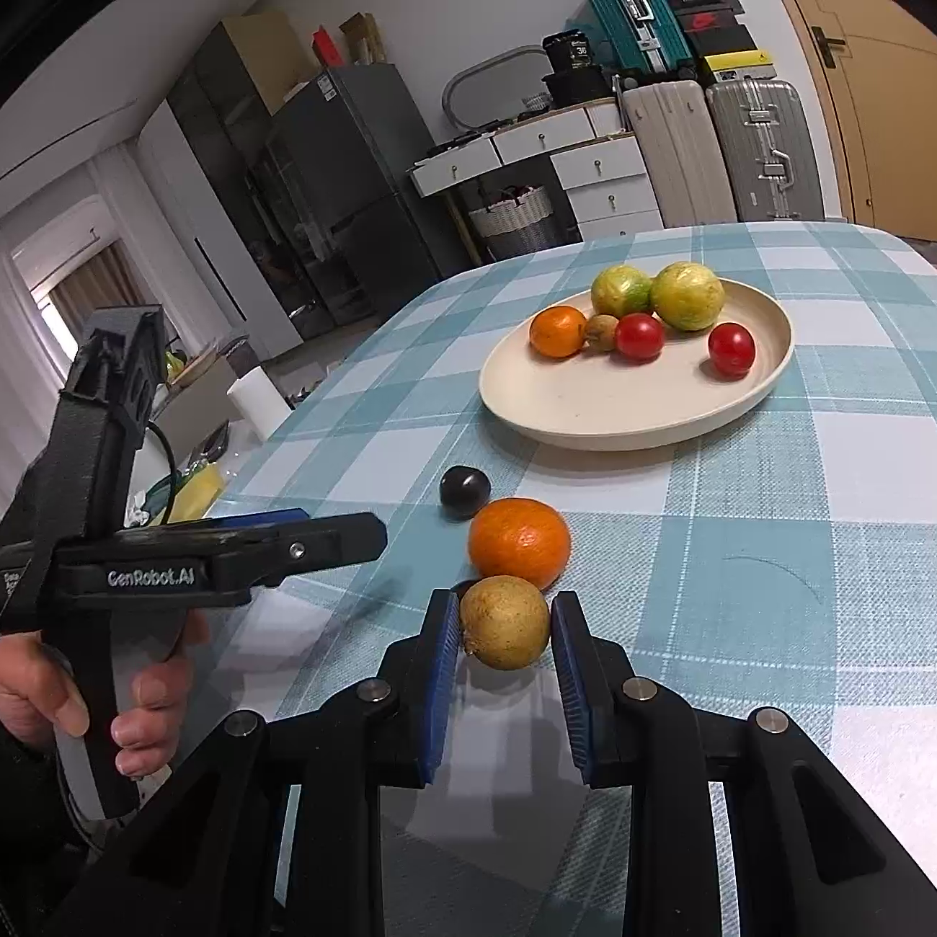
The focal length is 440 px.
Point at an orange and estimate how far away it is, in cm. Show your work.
Pixel: (520, 538)
Edge pixels: (469, 529), (570, 551)
Apparent span = √((570 − 469)² + (551 − 529)²) = 103 px
Actual span ≈ 3.9 cm
Depth = focal length × actual span ÷ apparent span = 440 × 3.9 ÷ 103 = 16.7 cm
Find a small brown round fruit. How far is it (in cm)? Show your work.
Pixel: (504, 613)
Edge pixels: (504, 576), (504, 669)
Apparent span = 669 − 576 = 93 px
Actual span ≈ 2.7 cm
Depth = focal length × actual span ÷ apparent span = 440 × 2.7 ÷ 93 = 12.8 cm
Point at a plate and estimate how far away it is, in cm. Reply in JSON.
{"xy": [592, 401], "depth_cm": 25.1}
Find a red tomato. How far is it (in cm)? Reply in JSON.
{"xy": [732, 346], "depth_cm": 20.4}
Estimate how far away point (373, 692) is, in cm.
7.7
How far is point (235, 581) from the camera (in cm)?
11.1
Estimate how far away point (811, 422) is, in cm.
17.9
